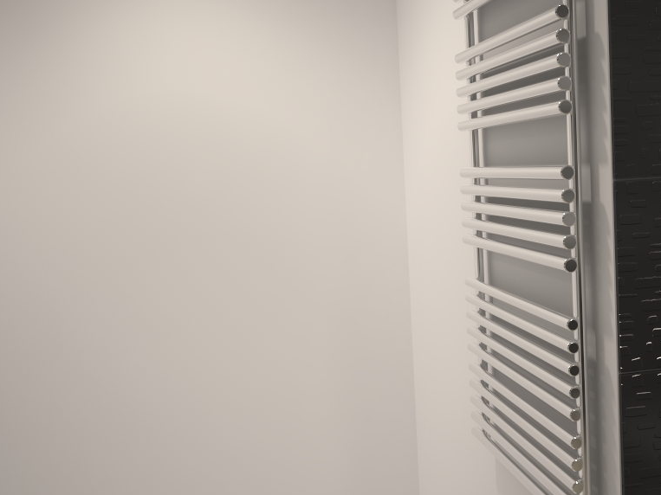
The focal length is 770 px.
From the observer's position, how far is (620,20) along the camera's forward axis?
1.05 m

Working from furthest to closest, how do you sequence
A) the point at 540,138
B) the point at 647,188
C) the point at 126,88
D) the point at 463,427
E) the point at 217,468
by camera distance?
1. the point at 217,468
2. the point at 126,88
3. the point at 463,427
4. the point at 540,138
5. the point at 647,188

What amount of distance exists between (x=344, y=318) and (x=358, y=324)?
5cm

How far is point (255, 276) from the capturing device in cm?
221

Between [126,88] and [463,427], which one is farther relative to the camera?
[126,88]

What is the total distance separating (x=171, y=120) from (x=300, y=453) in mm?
1026

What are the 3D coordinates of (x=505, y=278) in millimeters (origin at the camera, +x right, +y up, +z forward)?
(346, -61, 1511)

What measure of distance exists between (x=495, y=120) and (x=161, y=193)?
110cm

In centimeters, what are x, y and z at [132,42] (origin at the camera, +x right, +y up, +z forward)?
(-54, 56, 209)

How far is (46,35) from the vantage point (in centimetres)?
206

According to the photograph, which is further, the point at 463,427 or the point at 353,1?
the point at 353,1

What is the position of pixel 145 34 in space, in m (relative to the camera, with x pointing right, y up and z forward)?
(-0.51, 0.58, 2.09)

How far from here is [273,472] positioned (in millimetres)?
2267

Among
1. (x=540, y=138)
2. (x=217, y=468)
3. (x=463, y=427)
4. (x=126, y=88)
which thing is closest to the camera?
(x=540, y=138)

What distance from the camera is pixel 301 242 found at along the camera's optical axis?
2.22 metres

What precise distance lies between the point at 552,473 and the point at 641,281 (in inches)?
17.5

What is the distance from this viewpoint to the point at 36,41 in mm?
2055

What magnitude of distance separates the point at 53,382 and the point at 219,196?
2.23 feet

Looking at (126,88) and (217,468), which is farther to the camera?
(217,468)

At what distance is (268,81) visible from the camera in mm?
2158

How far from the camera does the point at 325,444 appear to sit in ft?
7.49

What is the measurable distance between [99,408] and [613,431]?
1.50 meters

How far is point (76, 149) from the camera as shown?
2.10 metres
